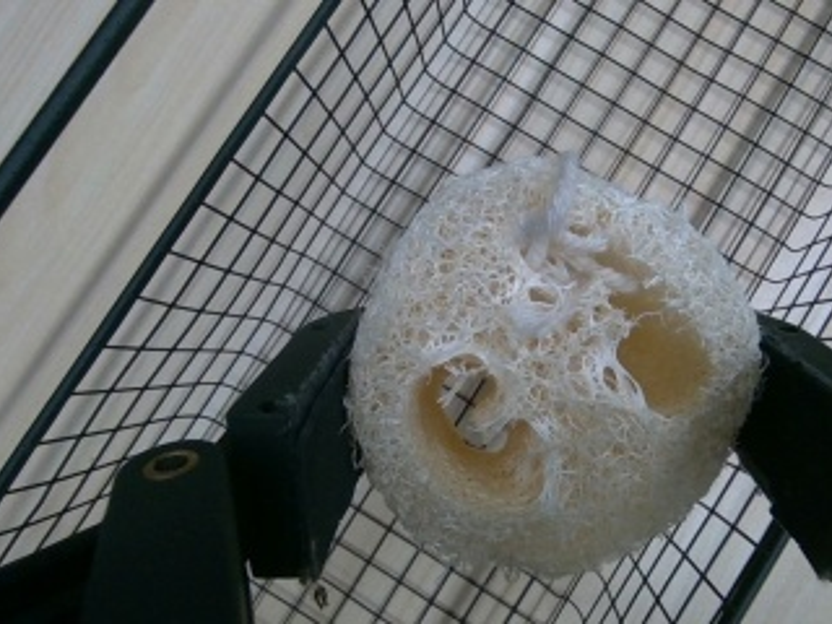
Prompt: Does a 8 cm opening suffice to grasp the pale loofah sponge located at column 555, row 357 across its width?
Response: Yep.

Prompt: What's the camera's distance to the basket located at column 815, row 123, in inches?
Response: 8.0

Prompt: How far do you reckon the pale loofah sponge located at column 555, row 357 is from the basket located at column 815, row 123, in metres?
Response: 0.188

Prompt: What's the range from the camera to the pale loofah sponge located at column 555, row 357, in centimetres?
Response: 6.9

